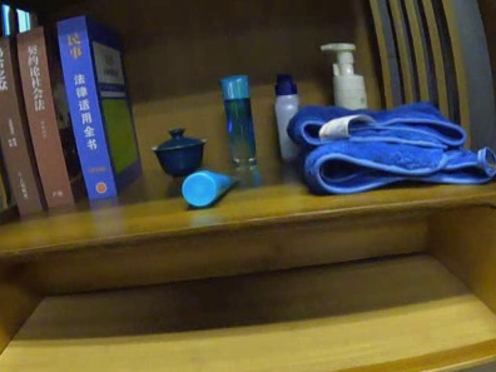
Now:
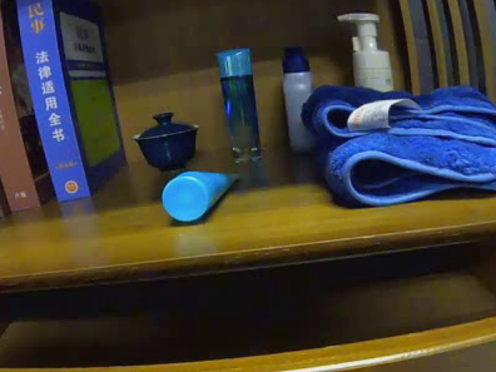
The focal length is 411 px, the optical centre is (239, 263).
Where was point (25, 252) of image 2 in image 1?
[66, 231]
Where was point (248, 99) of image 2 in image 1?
[246, 118]
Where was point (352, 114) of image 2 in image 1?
[323, 127]
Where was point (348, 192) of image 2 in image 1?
[319, 184]
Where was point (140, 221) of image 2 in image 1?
[158, 209]
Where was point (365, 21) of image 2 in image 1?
[343, 50]
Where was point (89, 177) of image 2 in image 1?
[116, 179]
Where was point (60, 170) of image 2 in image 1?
[92, 174]
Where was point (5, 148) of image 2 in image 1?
[46, 154]
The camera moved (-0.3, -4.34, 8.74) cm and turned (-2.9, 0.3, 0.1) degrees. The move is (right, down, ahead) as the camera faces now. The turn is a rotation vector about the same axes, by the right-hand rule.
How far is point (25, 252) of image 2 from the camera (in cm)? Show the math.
Match in image 1: (66, 231)
Lens distortion: too large to triangulate
Depth ≈ 25.9 cm
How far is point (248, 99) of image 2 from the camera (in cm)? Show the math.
Match in image 1: (246, 118)
Lens distortion: too large to triangulate
Depth ≈ 41.9 cm
